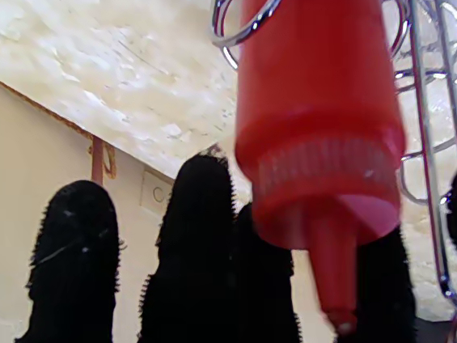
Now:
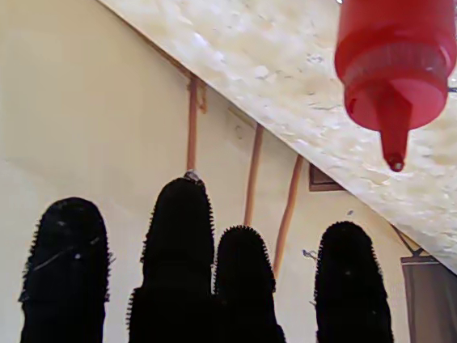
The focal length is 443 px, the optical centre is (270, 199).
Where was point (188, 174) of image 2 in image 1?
hidden
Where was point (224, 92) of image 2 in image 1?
[134, 153]
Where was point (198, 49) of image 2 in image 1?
[93, 109]
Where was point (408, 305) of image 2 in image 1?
out of view
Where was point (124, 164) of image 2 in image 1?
out of view
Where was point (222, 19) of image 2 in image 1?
[115, 75]
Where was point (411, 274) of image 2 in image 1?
hidden
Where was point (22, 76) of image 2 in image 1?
out of view
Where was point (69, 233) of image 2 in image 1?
on the gripper
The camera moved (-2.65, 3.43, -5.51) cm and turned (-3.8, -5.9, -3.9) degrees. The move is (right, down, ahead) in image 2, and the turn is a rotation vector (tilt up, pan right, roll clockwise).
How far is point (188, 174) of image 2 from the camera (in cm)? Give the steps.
Same point in image 1: hidden, so can't triangulate
Estimated depth: about 38.2 cm
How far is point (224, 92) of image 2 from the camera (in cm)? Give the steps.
Same point in image 1: (134, 153)
Lens distortion: small
Corrected for the turn = (134, 153) rotated by (3.8, 5.9, 3.9) degrees = (186, 117)
Disparity in x = 186 - 224 = -38 px
Pixels from centre = 186 - 270 = -84 px
Depth = (focal length * move right - pixels from centre * move ahead) / disparity = (443 * (-2.65) - (-84) * (-5.51)) / (-38) = (-1173.95 - 462.84) / (-38) = -1636.79 / (-38) = 43.1 cm
